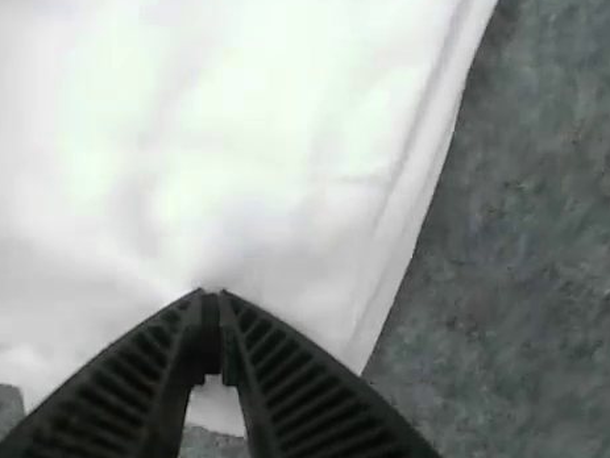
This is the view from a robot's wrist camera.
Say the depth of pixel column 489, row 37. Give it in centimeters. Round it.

About 12 centimeters from the camera.

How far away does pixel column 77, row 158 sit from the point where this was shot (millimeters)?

I'd say 121 millimeters.

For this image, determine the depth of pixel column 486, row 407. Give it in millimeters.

Roughly 150 millimeters.

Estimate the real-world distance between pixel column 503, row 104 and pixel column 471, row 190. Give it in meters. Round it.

~0.02 meters

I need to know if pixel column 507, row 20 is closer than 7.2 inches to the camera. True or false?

true

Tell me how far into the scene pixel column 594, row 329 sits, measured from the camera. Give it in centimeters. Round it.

15 centimeters from the camera.

